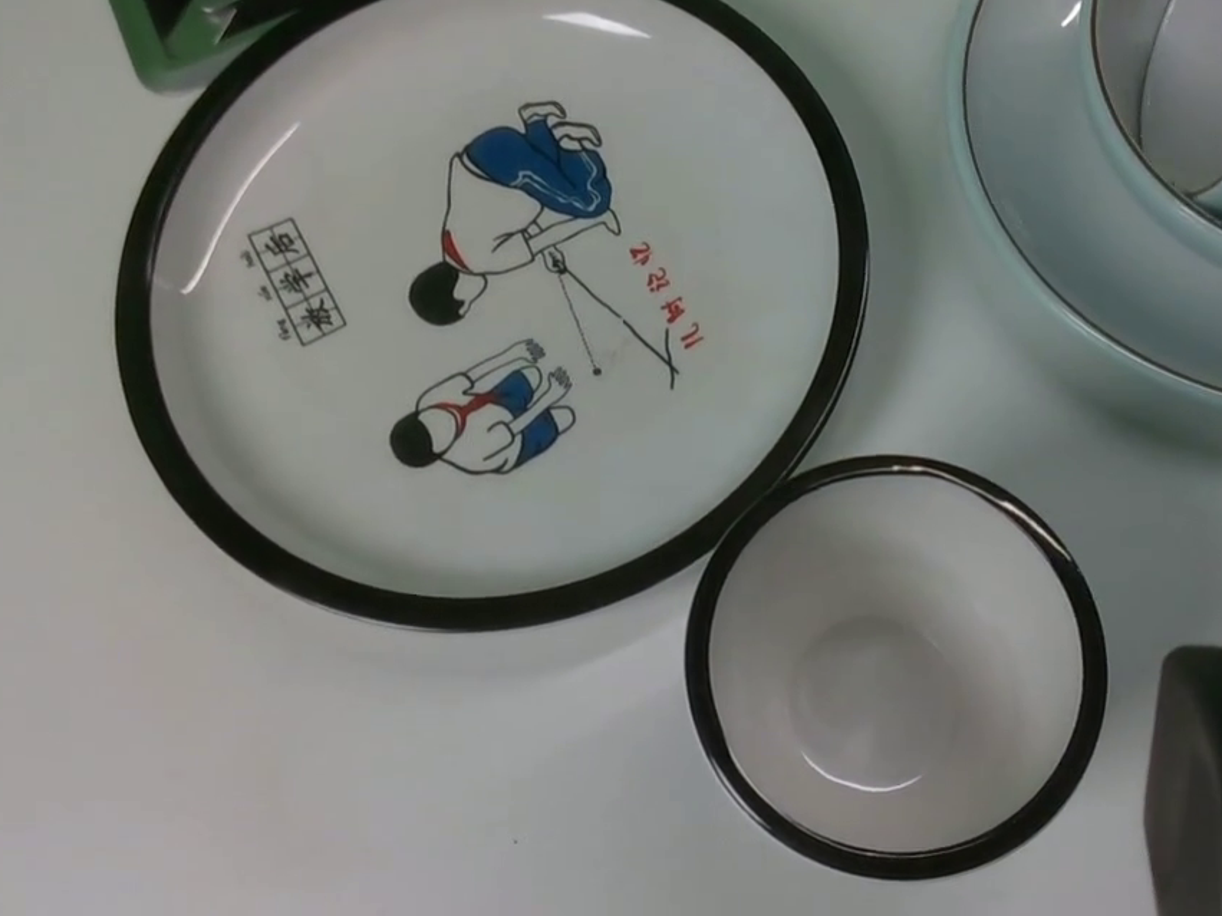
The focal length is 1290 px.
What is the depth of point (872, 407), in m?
0.335
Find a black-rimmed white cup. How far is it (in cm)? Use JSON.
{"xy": [892, 638], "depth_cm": 30.5}
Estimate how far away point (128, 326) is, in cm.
32.2
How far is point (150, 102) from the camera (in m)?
0.373
